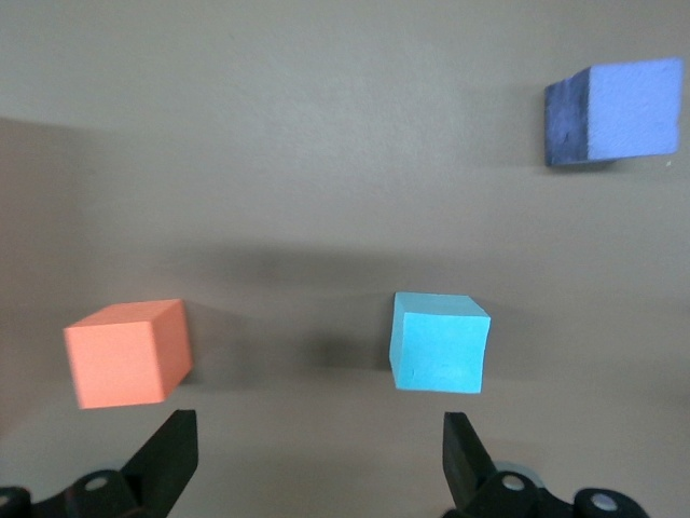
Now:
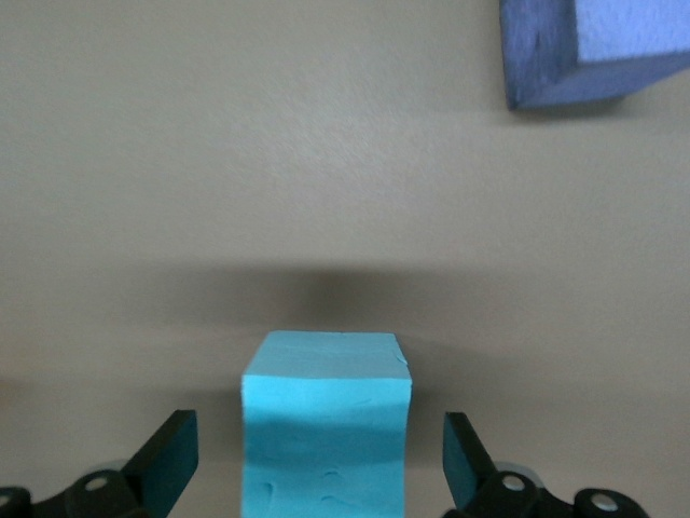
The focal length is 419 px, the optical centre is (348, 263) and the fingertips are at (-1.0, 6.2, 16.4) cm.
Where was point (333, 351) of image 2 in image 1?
[440, 302]
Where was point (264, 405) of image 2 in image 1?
[413, 328]
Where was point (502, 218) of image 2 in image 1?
[538, 230]
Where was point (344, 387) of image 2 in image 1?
[454, 320]
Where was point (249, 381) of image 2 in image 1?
[406, 315]
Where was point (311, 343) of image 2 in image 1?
[424, 299]
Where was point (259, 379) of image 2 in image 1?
[411, 314]
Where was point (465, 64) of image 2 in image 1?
[521, 137]
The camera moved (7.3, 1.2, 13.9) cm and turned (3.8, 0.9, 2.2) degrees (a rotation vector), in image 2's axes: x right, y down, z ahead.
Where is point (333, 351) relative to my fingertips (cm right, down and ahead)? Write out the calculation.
Same point in image 1: (440, 302)
Lens distortion: small
Corrected for the turn = (440, 302) rotated by (-3.8, -0.9, -2.2) degrees = (436, 327)
Parallax in x = 436 - 333 = 103 px
Pixels from centre = 436 - 348 = 88 px
Depth = (focal length * move right - pixels from centre * move ahead) / parallax = (419 * 7.3 - 88 * 13.9) / 103 = (3058.7 - 1223.2) / 103 = 1835.5 / 103 = 17.8 cm
Right of the camera = (x - centre x) * depth / focal length = (333 - 348) * 17.8 / 419 = -0.6 cm
Down from the camera = (y - centre y) * depth / focal length = (351 - 263) * 17.8 / 419 = 3.7 cm
From the fingertips = (right, down, depth) - fingertips = (-0.6, 3.7, 17.8) - (-1.0, 6.2, 16.4) = (0.4, -2.5, 1.4) cm
Between the fingers? no
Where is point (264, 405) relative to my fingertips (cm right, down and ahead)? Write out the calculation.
Same point in image 1: (413, 328)
Lens distortion: small
Corrected for the turn = (413, 328) rotated by (-3.8, -0.9, -2.2) degrees = (410, 354)
Parallax in x = 410 - 264 = 146 px
Pixels from centre = 410 - 348 = 62 px
Depth = (focal length * move right - pixels from centre * move ahead) / parallax = (419 * 7.3 - 62 * 13.9) / 146 = (3058.7 - 861.8) / 146 = 2196.9 / 146 = 15.0 cm
Right of the camera = (x - centre x) * depth / focal length = (264 - 348) * 15.0 / 419 = -3.0 cm
Down from the camera = (y - centre y) * depth / focal length = (405 - 263) * 15.0 / 419 = 5.1 cm
From the fingertips = (right, down, depth) - fingertips = (-3.0, 5.1, 15.0) - (-1.0, 6.2, 16.4) = (-2.0, -1.1, -1.4) cm
Between the fingers? maybe
